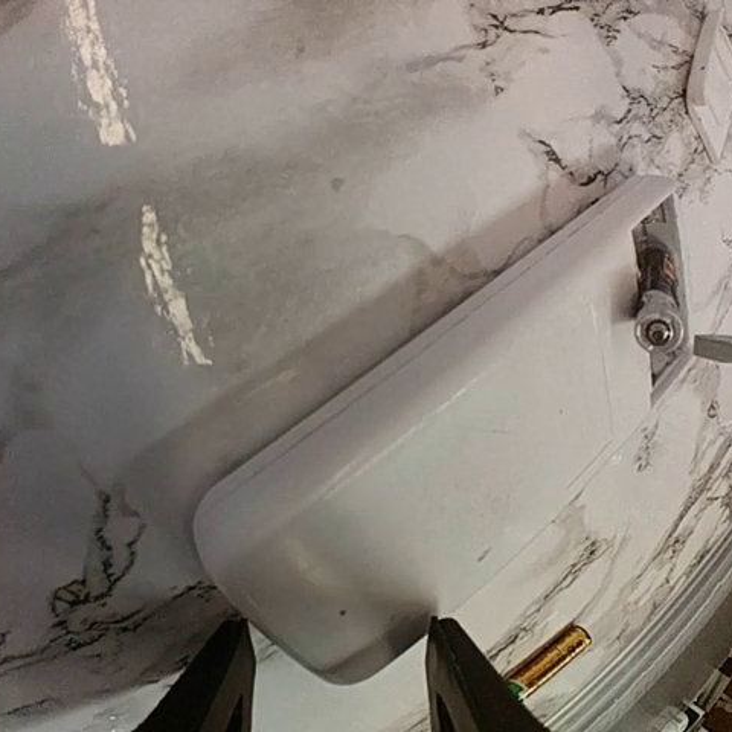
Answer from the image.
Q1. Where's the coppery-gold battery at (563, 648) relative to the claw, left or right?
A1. Right, as far as I can tell.

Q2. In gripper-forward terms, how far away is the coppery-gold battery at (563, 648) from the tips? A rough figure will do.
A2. 0.04 m forward.

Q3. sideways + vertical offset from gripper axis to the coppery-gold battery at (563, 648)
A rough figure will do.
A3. It's 0.08 m right and 0.07 m down.

